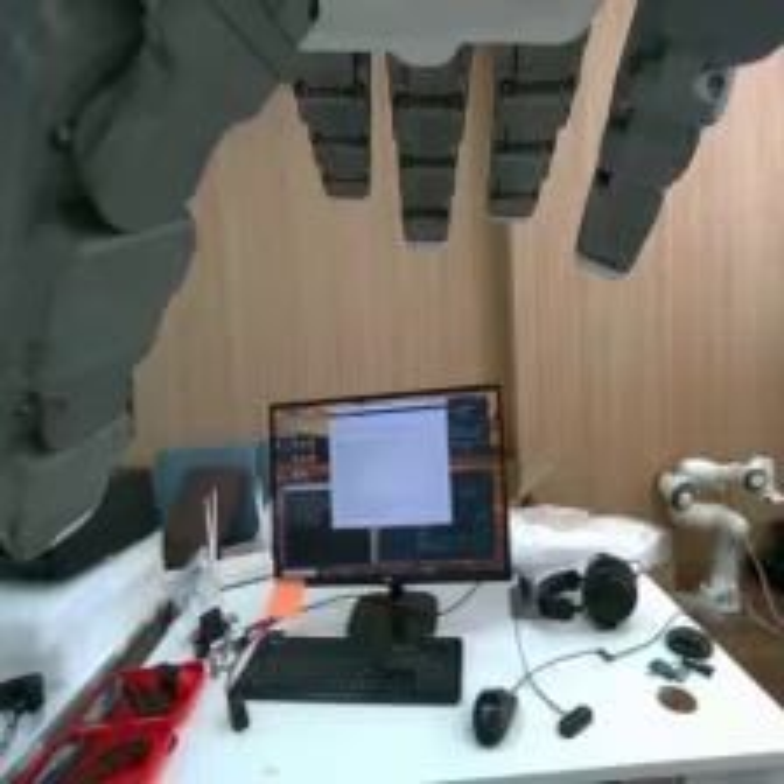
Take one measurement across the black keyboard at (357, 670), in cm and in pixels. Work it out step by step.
Physical span ≈ 42.7 cm
Edge pixels: (246, 670), (460, 670)
Apparent span = 460 − 246 = 214 px
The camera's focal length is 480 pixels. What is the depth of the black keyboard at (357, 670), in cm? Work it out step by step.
Distance = focal length × physical span / apparent span = 480 × 42.7 / 214 = 95.8 cm
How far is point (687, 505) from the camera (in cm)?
234.6
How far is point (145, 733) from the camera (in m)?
0.822
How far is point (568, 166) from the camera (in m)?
2.463
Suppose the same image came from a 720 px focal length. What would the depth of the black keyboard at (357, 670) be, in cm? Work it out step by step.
Distance = focal length × physical span / apparent span = 720 × 42.7 / 214 = 143.7 cm
